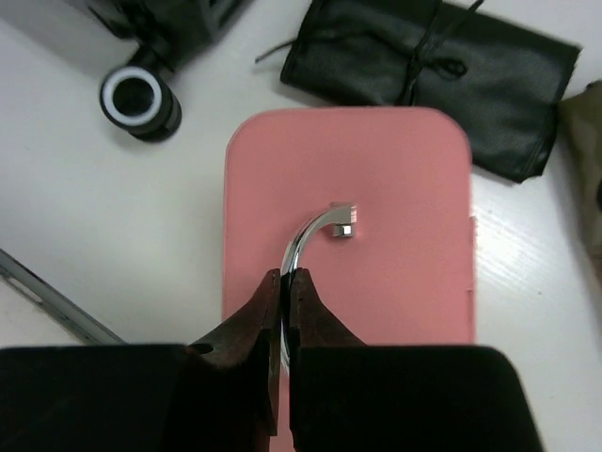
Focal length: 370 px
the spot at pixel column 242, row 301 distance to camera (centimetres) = 18.6
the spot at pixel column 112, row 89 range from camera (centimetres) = 29.2
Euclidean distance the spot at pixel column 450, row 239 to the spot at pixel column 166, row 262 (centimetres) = 24.4
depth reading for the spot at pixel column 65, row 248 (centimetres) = 33.6
